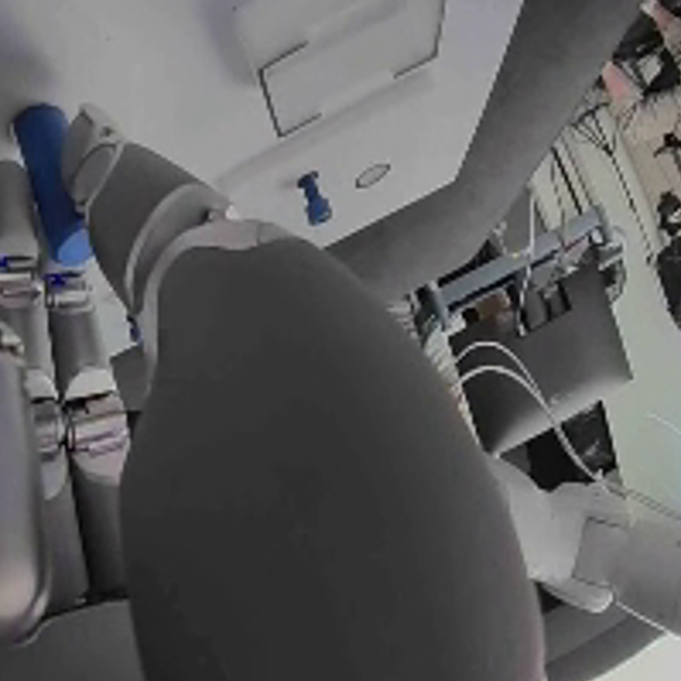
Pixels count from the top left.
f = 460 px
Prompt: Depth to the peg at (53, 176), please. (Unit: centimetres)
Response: 10 cm

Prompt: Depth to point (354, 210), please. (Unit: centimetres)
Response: 32 cm

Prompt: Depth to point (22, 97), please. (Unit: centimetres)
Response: 11 cm

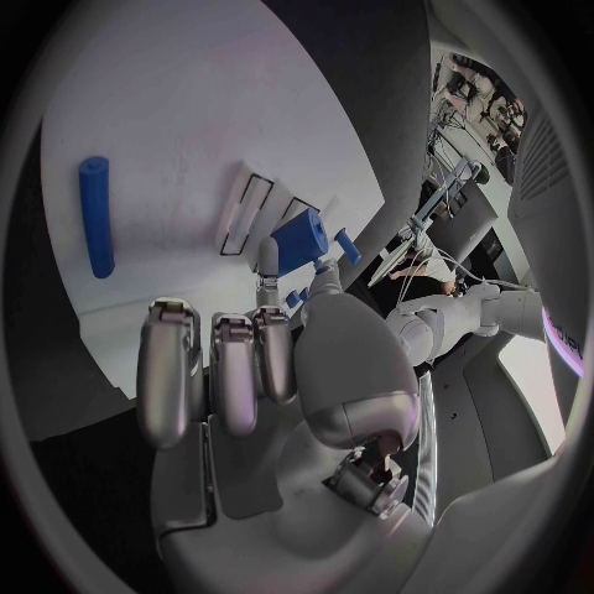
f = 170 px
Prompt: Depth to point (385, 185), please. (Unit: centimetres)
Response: 23 cm

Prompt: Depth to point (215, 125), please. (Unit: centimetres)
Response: 6 cm

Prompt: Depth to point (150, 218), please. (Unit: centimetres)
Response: 7 cm

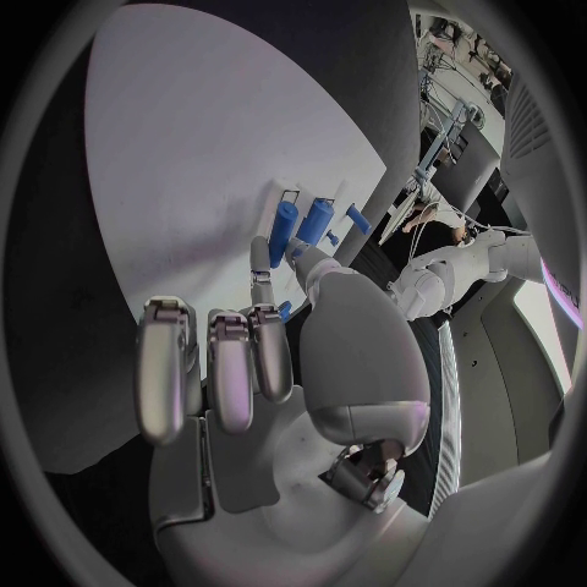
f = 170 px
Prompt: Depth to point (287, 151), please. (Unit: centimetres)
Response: 10 cm

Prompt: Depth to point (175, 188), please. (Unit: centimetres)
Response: 7 cm

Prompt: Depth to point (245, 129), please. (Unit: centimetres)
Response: 7 cm

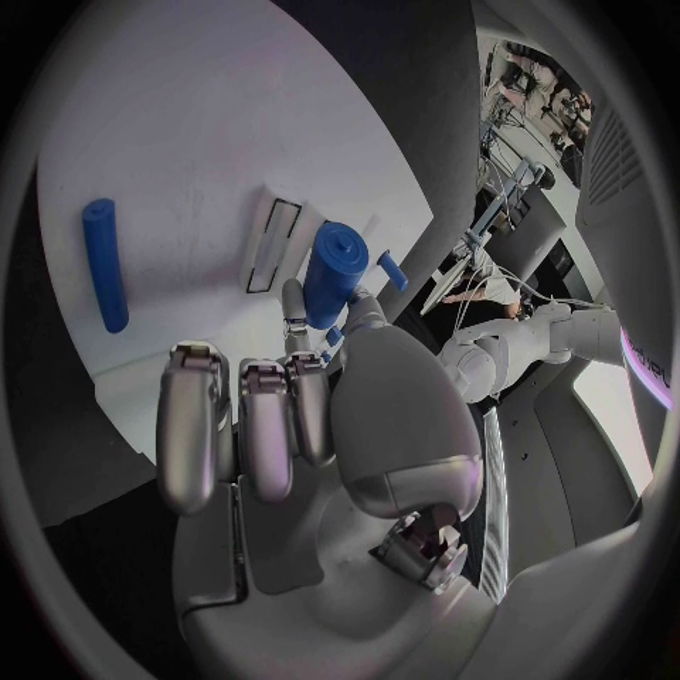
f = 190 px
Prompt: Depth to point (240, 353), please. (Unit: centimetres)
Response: 18 cm

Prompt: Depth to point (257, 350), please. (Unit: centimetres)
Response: 20 cm

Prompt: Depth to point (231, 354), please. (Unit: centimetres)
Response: 17 cm

